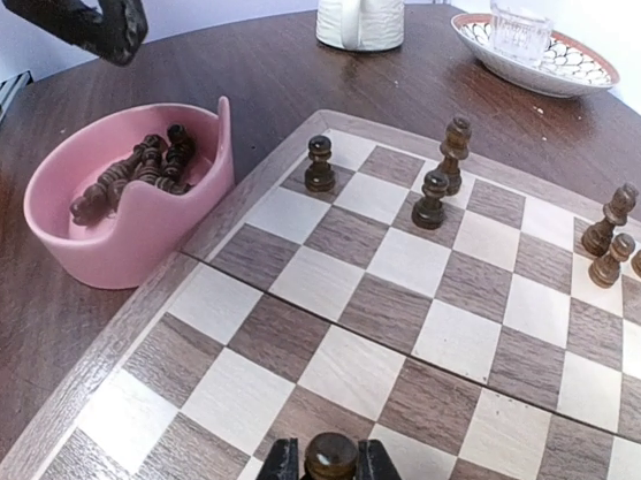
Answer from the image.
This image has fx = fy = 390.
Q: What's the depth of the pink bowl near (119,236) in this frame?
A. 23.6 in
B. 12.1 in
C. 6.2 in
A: C. 6.2 in
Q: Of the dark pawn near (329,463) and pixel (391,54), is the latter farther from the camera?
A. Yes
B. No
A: A. Yes
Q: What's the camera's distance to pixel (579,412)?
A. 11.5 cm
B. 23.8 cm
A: A. 11.5 cm
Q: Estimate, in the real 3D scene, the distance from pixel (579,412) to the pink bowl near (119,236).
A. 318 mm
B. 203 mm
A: B. 203 mm
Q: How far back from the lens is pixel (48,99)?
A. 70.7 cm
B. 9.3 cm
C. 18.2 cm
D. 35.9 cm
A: D. 35.9 cm
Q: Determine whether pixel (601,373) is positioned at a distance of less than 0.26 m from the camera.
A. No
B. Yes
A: B. Yes
